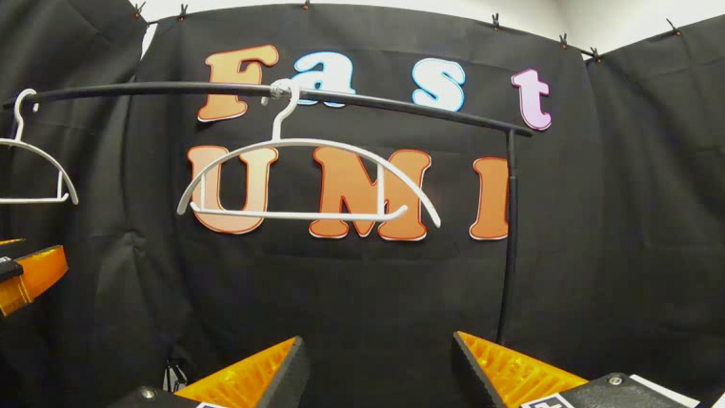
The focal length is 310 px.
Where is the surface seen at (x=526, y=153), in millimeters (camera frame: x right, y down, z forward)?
(609, -208, 1004)

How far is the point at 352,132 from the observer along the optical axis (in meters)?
0.98

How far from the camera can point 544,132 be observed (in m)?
1.00

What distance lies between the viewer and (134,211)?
35.22 inches

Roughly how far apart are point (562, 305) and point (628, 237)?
1.392 ft

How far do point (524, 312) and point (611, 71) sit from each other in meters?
1.27

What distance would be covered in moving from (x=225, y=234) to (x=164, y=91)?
2.444ft

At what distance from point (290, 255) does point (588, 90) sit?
4.838ft

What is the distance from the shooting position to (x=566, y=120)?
100.6 centimetres

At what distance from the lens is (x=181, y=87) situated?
1.053ft

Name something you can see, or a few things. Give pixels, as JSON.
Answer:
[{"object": "hangers", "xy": [11, 171]}]

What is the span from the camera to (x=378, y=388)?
3.286 feet

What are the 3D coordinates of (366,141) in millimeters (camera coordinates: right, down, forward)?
(12, -232, 980)

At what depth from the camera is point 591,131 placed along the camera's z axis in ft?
3.30

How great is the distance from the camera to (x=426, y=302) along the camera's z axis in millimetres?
997
